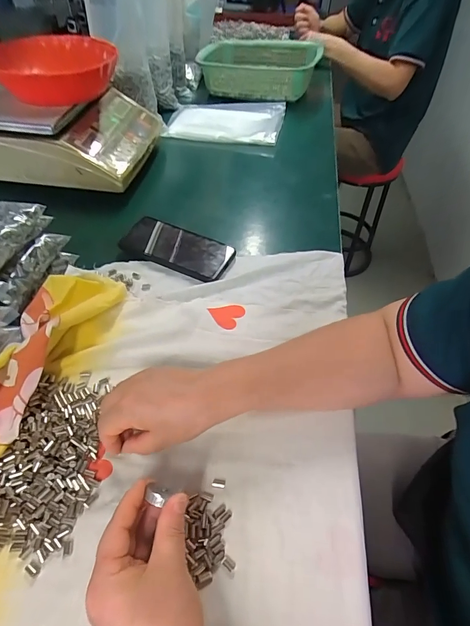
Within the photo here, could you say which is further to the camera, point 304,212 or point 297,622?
point 304,212

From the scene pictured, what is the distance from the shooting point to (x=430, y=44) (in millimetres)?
1098

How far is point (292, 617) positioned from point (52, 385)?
1.030ft

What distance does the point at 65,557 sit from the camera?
0.253 metres

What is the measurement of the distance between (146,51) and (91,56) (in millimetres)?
231

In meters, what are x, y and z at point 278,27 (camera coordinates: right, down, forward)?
(0.148, -0.965, 1.381)

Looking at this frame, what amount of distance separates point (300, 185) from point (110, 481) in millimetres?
610

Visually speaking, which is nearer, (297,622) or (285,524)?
(297,622)

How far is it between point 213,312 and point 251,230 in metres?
0.194

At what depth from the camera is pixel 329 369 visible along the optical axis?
0.321 metres

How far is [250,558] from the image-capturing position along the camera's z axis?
0.257 metres

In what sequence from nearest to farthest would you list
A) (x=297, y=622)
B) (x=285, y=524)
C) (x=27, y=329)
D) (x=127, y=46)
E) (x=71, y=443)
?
(x=297, y=622)
(x=285, y=524)
(x=71, y=443)
(x=27, y=329)
(x=127, y=46)

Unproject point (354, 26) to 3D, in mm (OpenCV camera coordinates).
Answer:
(355, -839, 1204)

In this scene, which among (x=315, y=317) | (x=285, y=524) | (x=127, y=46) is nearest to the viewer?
(x=285, y=524)

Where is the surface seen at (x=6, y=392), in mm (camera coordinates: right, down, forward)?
(-225, 80, 331)

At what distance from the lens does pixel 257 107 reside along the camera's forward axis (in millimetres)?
895

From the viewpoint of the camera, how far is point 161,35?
0.878 metres

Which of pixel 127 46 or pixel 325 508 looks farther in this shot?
pixel 127 46

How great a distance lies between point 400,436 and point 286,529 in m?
0.315

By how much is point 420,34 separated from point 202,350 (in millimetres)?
1132

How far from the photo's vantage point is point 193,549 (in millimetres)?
260

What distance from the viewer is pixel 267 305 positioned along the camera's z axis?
0.461 meters

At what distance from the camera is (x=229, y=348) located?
1.350 feet
